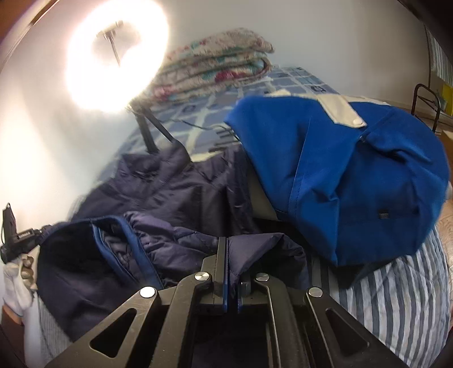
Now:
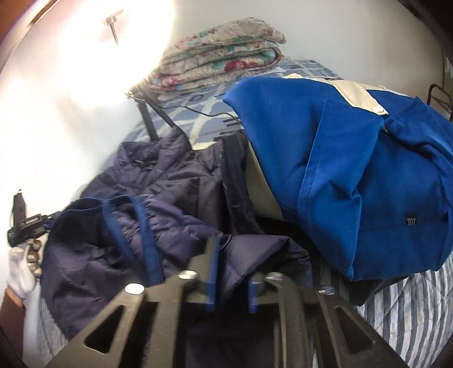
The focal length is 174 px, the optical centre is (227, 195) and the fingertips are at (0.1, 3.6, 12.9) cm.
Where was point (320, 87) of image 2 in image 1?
[306, 103]
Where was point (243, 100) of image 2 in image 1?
[241, 122]
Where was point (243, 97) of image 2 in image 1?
[241, 119]
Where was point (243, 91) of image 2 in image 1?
[240, 113]
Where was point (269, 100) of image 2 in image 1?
[263, 121]
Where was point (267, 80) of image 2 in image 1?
[260, 101]
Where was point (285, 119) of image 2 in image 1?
[276, 137]
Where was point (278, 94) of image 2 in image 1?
[270, 115]
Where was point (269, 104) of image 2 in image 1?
[263, 125]
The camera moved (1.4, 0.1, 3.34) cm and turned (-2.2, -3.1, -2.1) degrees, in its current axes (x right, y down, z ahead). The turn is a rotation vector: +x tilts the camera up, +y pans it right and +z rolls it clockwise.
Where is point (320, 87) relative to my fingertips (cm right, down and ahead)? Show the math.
Same point in image 1: (306, 103)
Lens distortion: too large to triangulate
Depth by eye: about 17.7 cm
Right of the camera: about 12.6 cm
Down from the camera: about -14.7 cm
From the fingertips = (right, down, depth) - fingertips = (12.6, -14.7, 17.7) - (0.1, 3.6, 12.9) = (12.5, -18.3, 4.8) cm
Between the fingers? no
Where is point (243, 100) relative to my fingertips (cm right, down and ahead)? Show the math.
Same point in image 1: (241, 122)
Lens distortion: too large to triangulate
Depth by eye: about 15.4 cm
Right of the camera: about 1.6 cm
Down from the camera: about -9.4 cm
From the fingertips = (right, down, depth) - fingertips = (1.6, -9.4, 15.4) - (0.1, 3.6, 12.9) = (1.5, -13.0, 2.5) cm
Between the fingers? no
